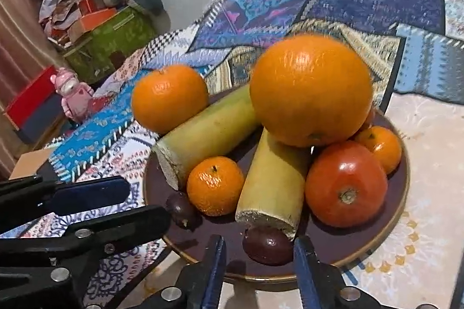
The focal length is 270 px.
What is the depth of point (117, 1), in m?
1.116
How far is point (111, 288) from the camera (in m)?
0.147
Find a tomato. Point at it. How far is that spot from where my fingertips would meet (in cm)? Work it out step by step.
Where the fingertips would meet: at (259, 253), depth ≈ 12.9 cm
Tomato: at (344, 182), depth ≈ 13.0 cm
Forward = object depth - fingertip depth = 13.0 - 12.9 = 0.1 cm
Right of the fingertips ≈ 4.3 cm
Down from the fingertips ≈ -3.5 cm
Straight-line distance = √(forward² + right² + down²) = √(0.1² + 4.3² + (-3.5)²) = 5.5 cm
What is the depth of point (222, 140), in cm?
18.6
